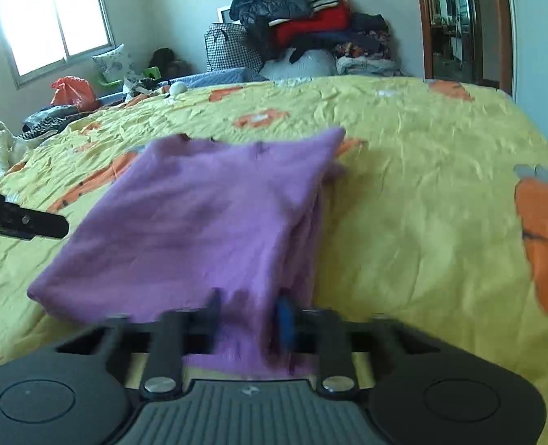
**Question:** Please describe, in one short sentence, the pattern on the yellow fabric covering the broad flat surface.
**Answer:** The yellow fabric has scattered orange patches and fine, faint markings.

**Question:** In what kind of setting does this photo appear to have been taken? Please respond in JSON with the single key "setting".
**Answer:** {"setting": "indoor room"}

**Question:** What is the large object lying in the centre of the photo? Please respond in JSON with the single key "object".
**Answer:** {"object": "folded purple cloth"}

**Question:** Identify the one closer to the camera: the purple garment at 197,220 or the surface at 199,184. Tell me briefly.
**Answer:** The purple garment at 197,220, it seems.

